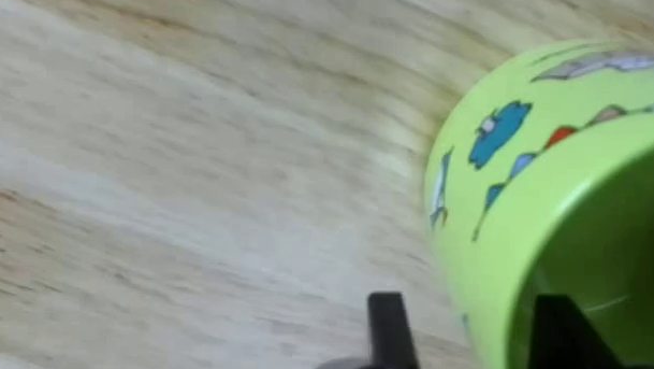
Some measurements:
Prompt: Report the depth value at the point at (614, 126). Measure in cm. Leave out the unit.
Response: 13.1

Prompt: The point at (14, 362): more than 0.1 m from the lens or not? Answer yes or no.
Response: yes

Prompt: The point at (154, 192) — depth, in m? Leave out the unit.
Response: 0.222

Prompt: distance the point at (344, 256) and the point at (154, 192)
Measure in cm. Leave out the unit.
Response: 5.7

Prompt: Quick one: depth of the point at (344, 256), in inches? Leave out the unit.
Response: 9.0

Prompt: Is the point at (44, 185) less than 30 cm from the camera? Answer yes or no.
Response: yes

